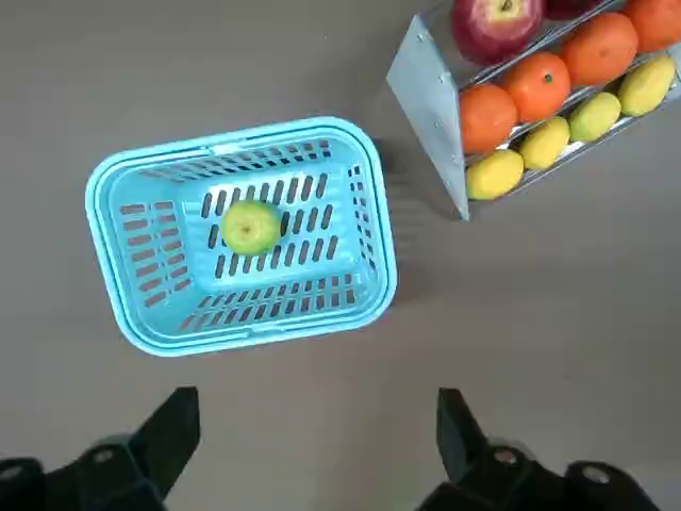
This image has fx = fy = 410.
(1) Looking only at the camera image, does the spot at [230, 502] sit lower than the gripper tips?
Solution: Yes
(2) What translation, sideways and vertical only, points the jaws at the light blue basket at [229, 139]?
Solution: Left by 11.6 centimeters / up by 14.2 centimeters
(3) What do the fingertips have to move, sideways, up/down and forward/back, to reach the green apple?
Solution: Left by 12.2 centimeters / up by 4.4 centimeters / forward by 41.2 centimeters
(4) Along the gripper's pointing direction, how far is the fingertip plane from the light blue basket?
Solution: 29.6 centimeters
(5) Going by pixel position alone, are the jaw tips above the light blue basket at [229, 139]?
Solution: No
